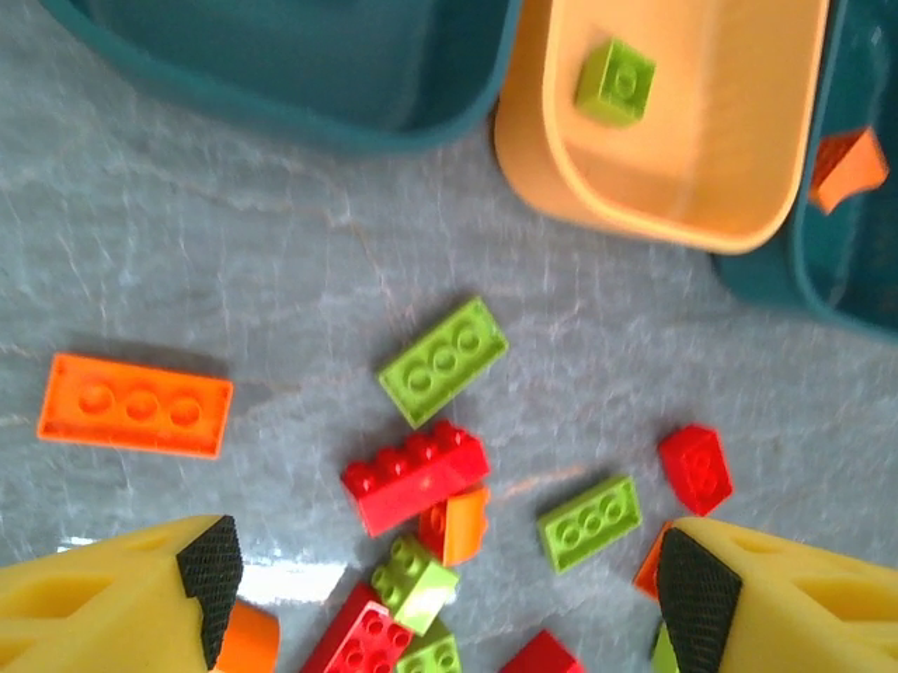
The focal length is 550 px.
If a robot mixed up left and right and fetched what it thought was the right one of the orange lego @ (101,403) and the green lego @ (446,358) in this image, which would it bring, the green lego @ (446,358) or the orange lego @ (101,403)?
The orange lego
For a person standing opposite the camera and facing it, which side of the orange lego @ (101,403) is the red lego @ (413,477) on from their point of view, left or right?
Left
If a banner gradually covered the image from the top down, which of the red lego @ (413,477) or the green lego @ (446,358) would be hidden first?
The green lego
